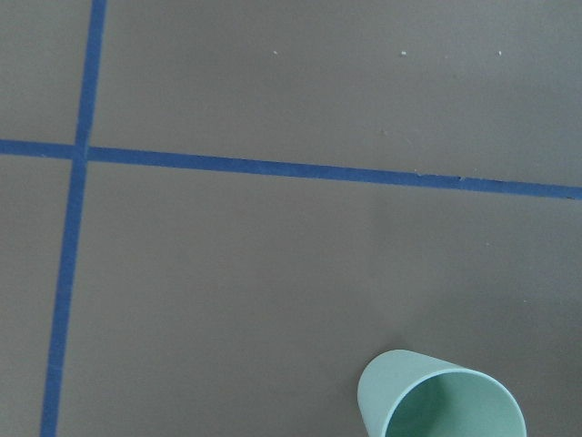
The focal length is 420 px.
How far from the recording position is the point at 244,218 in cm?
28.7

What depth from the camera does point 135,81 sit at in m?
0.285

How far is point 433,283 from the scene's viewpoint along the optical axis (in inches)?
11.75

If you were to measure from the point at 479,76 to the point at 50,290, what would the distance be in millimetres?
333

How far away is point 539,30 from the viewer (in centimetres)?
32.4

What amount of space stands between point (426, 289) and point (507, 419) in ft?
0.304

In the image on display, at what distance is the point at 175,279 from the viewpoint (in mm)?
278

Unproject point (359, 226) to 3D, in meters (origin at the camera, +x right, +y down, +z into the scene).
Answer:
(0.048, 0.004, 0.296)

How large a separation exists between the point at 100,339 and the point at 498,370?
27.2cm

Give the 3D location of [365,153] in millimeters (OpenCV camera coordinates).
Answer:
(52, -48, 300)

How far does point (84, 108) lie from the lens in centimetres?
27.9

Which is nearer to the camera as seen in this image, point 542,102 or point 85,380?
point 85,380

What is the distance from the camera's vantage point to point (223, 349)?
27.9cm

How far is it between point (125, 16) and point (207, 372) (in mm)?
246

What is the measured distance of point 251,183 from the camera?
289 millimetres

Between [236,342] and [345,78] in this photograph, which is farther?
[345,78]

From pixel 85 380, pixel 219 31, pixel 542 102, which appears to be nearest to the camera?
pixel 85 380

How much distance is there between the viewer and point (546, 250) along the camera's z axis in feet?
1.014

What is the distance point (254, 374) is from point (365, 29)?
0.835 ft

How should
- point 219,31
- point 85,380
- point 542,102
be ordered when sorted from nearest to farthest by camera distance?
point 85,380, point 219,31, point 542,102

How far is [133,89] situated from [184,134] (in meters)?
0.045

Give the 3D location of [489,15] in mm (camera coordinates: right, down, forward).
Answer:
(150, -155, 320)

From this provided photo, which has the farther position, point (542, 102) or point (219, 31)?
point (542, 102)
